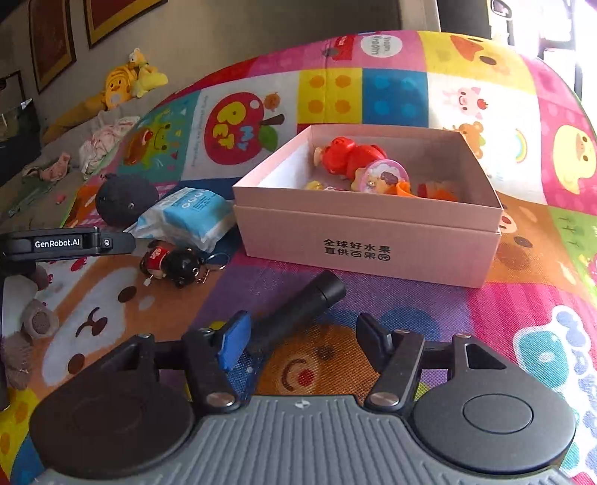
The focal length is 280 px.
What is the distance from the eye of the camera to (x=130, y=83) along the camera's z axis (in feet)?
3.588

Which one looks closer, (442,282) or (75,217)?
(442,282)

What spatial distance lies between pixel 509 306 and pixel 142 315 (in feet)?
0.952

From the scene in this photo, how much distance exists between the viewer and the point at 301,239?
0.210 meters

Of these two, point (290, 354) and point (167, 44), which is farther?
point (167, 44)

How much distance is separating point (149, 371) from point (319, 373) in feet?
0.362

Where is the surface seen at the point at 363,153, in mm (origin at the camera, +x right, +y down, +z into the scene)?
(69, -111, 296)

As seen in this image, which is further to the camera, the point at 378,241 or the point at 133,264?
the point at 133,264

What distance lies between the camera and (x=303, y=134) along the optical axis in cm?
31.6

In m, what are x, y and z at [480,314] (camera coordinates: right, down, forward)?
(0.124, 0.044, 0.162)

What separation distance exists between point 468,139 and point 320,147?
0.739 feet

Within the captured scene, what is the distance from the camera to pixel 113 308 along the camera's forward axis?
0.694ft

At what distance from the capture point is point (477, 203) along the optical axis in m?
0.197

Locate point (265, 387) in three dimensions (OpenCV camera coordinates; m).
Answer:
(-0.022, 0.079, 0.149)

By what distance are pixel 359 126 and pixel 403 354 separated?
312 millimetres

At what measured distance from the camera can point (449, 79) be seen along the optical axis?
318mm

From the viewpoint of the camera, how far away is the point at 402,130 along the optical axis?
0.994 feet

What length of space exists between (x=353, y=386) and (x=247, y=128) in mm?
404

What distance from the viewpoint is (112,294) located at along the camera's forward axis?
229mm

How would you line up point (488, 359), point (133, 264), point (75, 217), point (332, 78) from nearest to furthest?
1. point (488, 359)
2. point (133, 264)
3. point (332, 78)
4. point (75, 217)

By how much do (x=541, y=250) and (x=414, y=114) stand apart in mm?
258

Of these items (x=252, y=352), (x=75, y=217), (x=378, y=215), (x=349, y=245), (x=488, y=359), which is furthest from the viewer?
(x=75, y=217)

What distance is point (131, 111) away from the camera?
1.061 metres
